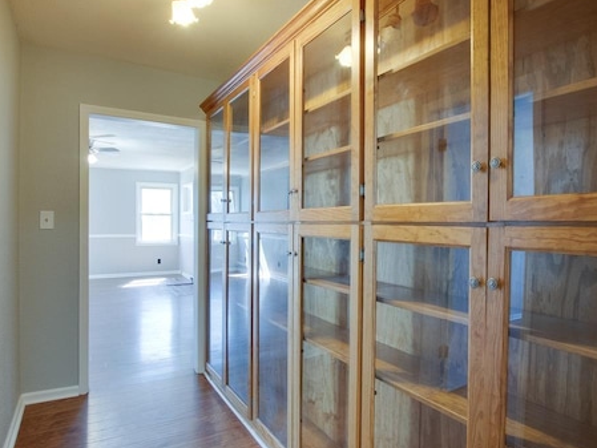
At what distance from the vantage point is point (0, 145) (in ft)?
6.93

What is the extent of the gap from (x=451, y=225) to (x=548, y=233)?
27 centimetres

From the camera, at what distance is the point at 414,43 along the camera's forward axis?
136 centimetres

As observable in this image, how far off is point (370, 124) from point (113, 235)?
334 inches

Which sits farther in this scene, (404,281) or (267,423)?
(267,423)

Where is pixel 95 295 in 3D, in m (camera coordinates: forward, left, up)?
(6.63, 3.18, -1.14)

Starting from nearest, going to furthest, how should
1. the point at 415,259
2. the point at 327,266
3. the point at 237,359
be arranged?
the point at 415,259
the point at 327,266
the point at 237,359

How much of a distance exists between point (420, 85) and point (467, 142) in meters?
0.36

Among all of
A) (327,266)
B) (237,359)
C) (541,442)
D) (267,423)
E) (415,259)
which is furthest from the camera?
(237,359)

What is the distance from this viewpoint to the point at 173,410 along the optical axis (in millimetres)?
2681

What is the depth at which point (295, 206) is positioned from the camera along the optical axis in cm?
185

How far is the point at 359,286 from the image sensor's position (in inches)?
55.8

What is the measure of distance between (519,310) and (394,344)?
0.61 m

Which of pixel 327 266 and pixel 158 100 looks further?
pixel 158 100

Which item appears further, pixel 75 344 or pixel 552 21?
pixel 75 344

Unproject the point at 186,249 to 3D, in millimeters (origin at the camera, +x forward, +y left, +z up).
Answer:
(8951, 2390, -554)

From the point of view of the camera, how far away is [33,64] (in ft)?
9.42

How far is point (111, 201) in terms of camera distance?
878cm

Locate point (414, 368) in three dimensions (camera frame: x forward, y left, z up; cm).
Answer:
(140, -42, -52)

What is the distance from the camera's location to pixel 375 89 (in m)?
1.35

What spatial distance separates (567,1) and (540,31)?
3.1 inches

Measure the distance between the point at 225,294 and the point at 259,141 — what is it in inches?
44.5

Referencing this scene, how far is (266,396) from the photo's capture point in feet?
7.27
